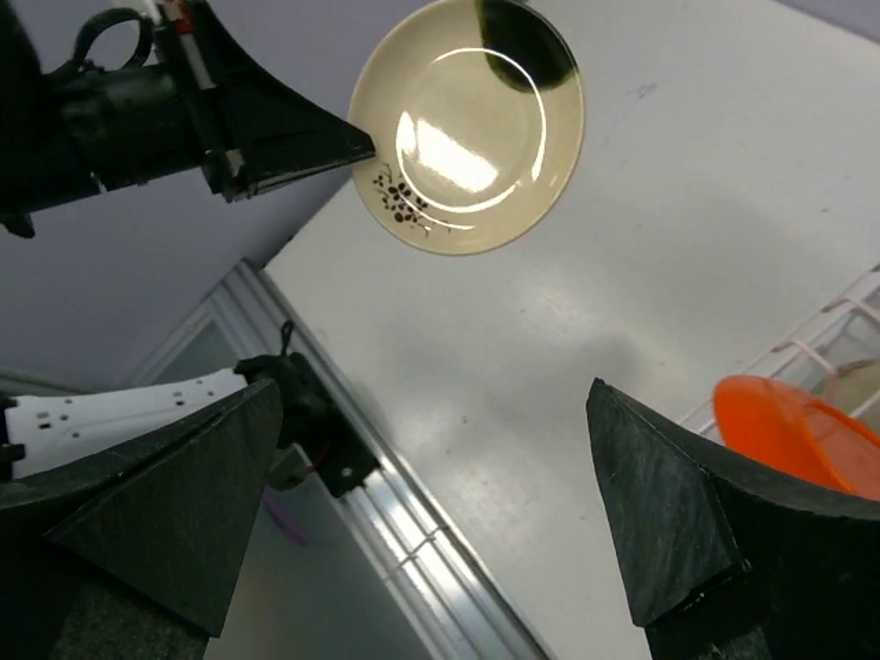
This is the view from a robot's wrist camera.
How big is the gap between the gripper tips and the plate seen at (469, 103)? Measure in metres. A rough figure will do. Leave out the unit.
0.24
